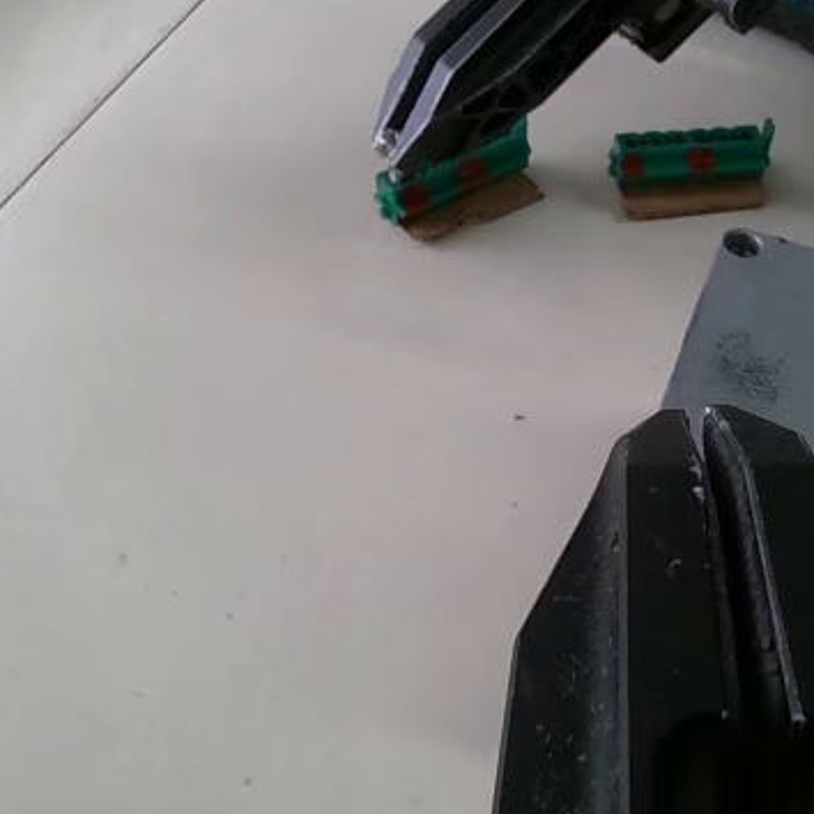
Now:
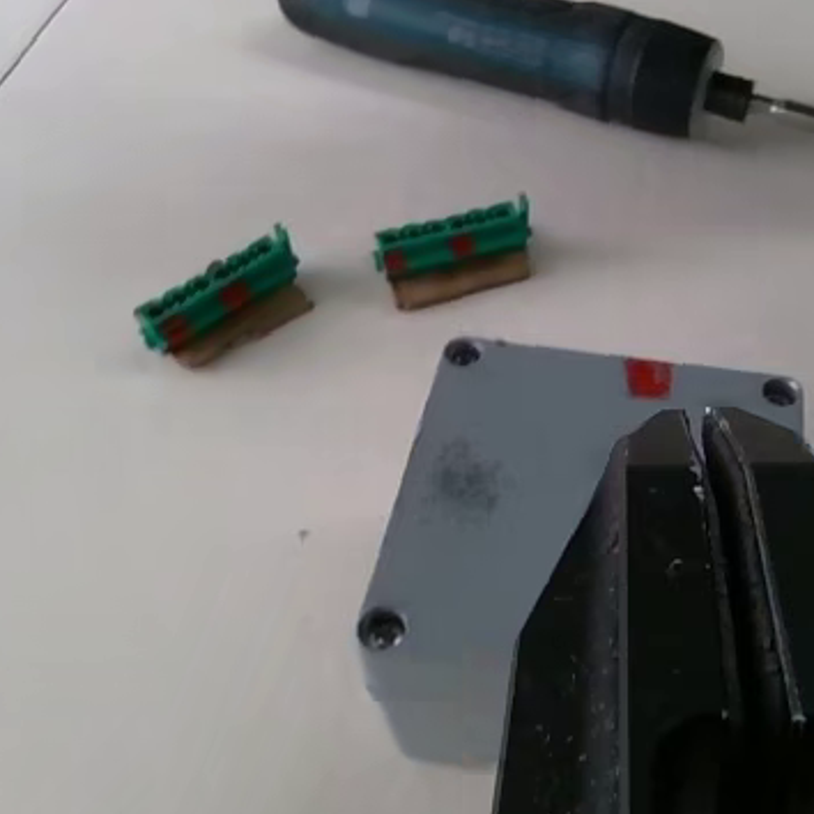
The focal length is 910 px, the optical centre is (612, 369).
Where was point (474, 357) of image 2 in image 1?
[753, 251]
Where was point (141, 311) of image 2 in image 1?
[383, 176]
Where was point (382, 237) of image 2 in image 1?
[623, 140]
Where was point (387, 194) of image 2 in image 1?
[620, 105]
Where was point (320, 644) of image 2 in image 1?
[528, 531]
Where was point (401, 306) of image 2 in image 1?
[629, 214]
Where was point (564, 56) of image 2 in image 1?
out of view
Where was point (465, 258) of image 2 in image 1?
[702, 176]
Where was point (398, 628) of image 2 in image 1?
hidden
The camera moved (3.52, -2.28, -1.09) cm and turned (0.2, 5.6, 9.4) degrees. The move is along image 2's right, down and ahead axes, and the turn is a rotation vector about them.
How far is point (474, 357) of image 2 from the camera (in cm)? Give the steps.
In image 1: (753, 251)
Lens distortion: small
Without the rotation = (753, 251) rotated by (-0.2, -5.6, -9.4) degrees = (643, 241)
Disparity in x = 643 - 474 = 169 px
Pixels from centre = 643 - 612 = 31 px
Depth = (focal length * move right - pixels from centre * move ahead) / disparity = (910 * 3.52 - 31 * (-1.09)) / 169 = (3203.2 - (-33.79)) / 169 = 3236.99 / 169 = 19.2 cm
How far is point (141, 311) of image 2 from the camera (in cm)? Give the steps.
In image 1: (383, 176)
Lens distortion: small
Without the rotation = (383, 176) rotated by (-0.2, -5.6, -9.4) degrees = (257, 222)
Disparity in x = 257 - 141 = 116 px
Pixels from centre = 257 - 612 = -355 px
Depth = (focal length * move right - pixels from centre * move ahead) / disparity = (910 * 3.52 - (-355) * (-1.09)) / 116 = (3203.2 - 386.95) / 116 = 2816.25 / 116 = 24.3 cm
